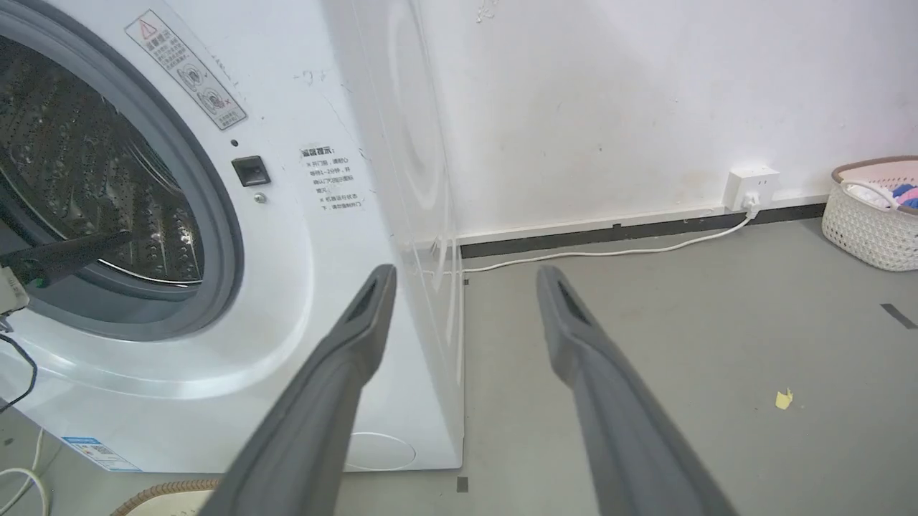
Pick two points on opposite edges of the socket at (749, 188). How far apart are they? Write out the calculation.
Real span ~ 11.7 cm
Edge pixels: (725, 191), (779, 185)
Span in the image = sqrt((779 - 725)**2 + (191 - 185)**2) = 54 px
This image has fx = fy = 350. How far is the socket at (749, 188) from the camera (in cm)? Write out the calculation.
Distance = focal length * real span / span in the image = 350 * 11.7 / 54 = 75.8 cm
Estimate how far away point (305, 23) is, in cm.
19.3
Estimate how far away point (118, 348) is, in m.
0.396
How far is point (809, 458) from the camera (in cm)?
45.2
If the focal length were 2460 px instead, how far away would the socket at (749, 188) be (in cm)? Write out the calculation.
Distance = focal length * real span / span in the image = 2460 * 11.7 / 54 = 533.0 cm
